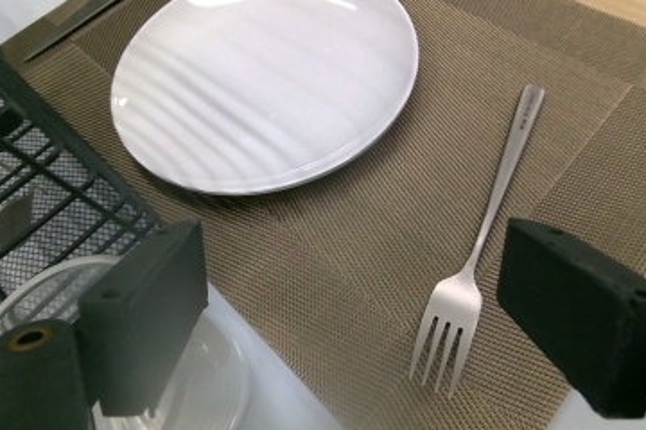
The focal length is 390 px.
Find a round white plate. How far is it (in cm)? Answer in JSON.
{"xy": [262, 85], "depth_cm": 25.8}
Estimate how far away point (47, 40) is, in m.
0.320
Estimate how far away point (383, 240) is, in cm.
20.7
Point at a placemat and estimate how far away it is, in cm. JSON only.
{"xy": [332, 251], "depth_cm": 20.7}
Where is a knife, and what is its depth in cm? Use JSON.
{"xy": [61, 31], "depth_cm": 32.3}
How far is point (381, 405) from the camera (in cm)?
17.3
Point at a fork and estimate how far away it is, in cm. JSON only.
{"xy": [453, 309], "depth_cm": 18.4}
